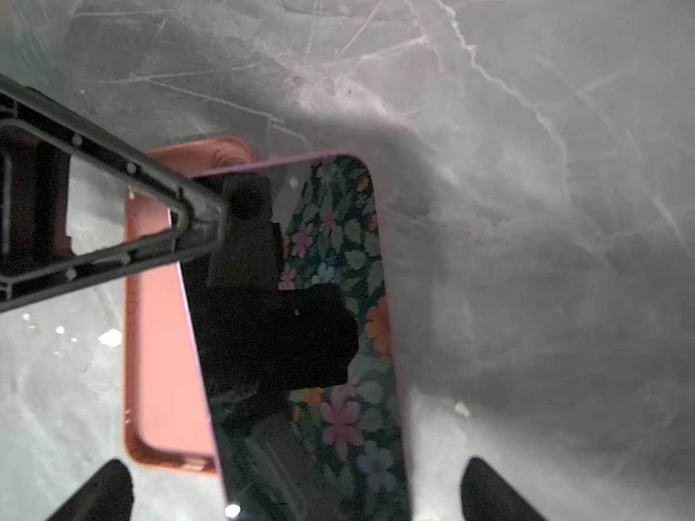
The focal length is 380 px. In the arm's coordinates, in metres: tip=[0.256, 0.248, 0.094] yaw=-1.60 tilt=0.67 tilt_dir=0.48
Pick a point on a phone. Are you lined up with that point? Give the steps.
Phone: at (287, 297)
Where the gripper would land if lowered vertically: (340, 415)
Offset right in the image ≈ -0.017 m
Offset up in the image ≈ 0.042 m
Image right, in the arm's axes = (cos(yaw), sin(yaw)) = (cos(-1.60), sin(-1.60)) = (-0.029, -1.000)
Image up, in the arm's axes = (-sin(yaw), cos(yaw)) = (1.000, -0.029)
Move = offset right · image right + offset up · image up = -0.017 · (-0.029, -1.000) + 0.042 · (1.000, -0.029) = (0.042, 0.016) m
Goal = tip + move = (0.256, 0.248) + (0.042, 0.016) = (0.298, 0.264) m
Distance to move = √(0.042² + 0.016²) = 0.045 m
Lined up (within 0.02 m)? 0.045 ≥ 0.02, so no
